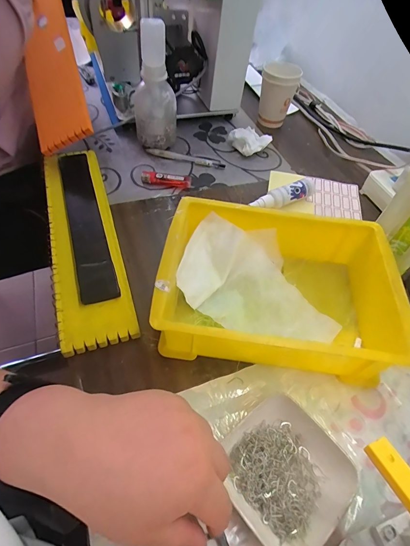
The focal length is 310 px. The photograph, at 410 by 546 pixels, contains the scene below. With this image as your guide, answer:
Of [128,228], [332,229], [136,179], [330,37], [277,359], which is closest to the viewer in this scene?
[277,359]

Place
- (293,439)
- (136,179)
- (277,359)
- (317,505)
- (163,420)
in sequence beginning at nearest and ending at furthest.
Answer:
(163,420)
(317,505)
(293,439)
(277,359)
(136,179)

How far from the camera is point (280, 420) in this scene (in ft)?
0.96

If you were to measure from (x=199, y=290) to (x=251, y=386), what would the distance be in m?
0.12

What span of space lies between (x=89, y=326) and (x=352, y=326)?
29.4 cm

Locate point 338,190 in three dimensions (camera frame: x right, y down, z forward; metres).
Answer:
(0.223, -0.138, 0.521)

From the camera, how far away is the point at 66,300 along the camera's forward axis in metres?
0.35

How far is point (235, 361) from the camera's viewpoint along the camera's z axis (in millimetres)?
328

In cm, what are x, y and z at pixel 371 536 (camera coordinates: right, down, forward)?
(12.4, 19.6, 23.1)

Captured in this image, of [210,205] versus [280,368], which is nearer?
[280,368]

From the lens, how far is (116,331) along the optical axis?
0.33 meters

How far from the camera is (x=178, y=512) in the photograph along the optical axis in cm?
17.6

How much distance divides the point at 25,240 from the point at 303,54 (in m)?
0.79

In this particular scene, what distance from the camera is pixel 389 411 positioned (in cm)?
31.1

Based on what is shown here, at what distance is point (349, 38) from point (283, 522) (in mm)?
865

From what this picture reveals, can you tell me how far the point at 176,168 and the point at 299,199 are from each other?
0.21 metres

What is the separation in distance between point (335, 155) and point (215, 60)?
277mm

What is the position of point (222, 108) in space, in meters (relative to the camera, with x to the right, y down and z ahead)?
(0.034, -0.324, 0.613)

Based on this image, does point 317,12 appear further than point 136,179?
Yes

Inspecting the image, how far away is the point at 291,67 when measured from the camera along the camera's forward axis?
1.814ft

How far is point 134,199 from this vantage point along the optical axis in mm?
478

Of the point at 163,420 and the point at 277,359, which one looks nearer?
the point at 163,420

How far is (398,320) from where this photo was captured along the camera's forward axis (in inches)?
11.81
